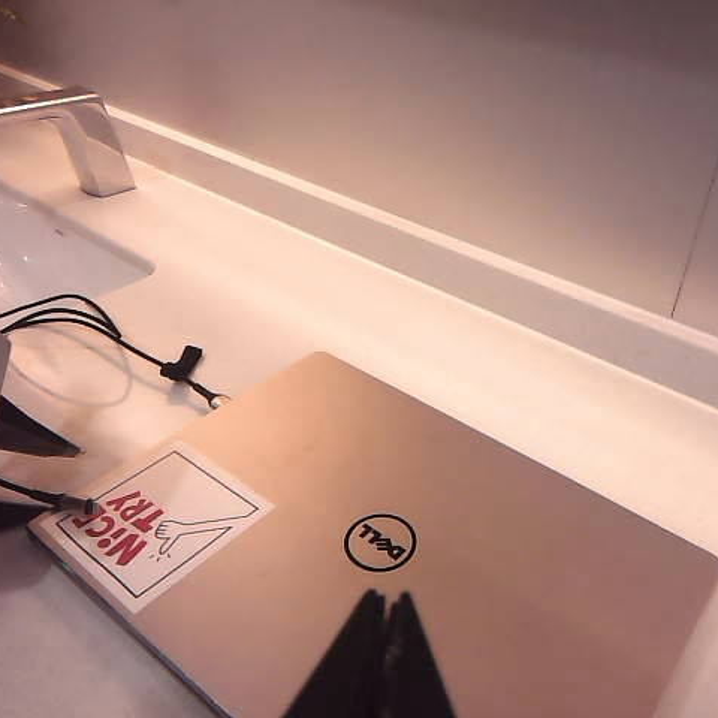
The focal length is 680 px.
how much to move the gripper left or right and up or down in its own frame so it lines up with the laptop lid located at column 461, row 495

The gripper should go 0.8 centimetres right and 20.7 centimetres down.

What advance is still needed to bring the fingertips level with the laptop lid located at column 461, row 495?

24.7 centimetres along the approach axis.

